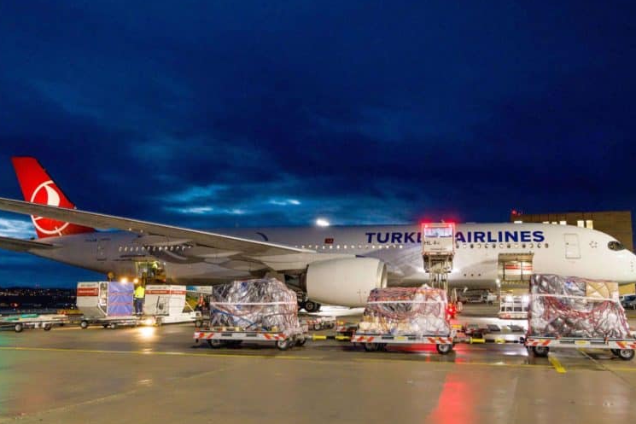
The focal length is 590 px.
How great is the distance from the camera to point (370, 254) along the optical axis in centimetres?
2461

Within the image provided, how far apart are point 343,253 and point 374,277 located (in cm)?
611

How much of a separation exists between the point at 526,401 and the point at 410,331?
5833 mm

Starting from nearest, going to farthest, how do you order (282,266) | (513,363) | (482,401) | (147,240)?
(482,401), (513,363), (282,266), (147,240)

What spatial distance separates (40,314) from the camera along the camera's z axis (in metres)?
26.9

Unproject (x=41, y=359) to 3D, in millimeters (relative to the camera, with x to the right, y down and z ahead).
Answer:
(-5713, 3057, 12102)

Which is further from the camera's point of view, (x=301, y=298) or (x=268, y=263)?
(x=301, y=298)

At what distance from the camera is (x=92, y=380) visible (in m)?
9.37

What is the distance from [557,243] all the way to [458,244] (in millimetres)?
3752

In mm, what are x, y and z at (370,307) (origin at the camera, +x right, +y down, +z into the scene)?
(1231, 2275, 14042)

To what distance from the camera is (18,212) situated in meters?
19.6

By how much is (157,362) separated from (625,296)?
168 ft

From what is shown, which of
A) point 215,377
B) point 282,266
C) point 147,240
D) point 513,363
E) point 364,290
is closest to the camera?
point 215,377

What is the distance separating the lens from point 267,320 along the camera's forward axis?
14.2 meters

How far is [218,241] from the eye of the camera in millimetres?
21615

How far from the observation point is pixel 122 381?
922 cm

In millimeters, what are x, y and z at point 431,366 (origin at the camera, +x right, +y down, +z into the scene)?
(2126, 2905, 11122)

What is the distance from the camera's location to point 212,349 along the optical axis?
1428cm

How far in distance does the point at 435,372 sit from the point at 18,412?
6573 mm

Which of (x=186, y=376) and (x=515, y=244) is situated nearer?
(x=186, y=376)

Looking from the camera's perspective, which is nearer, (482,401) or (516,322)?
(482,401)

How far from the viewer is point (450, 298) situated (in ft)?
87.2

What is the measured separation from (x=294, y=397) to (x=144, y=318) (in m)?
16.4
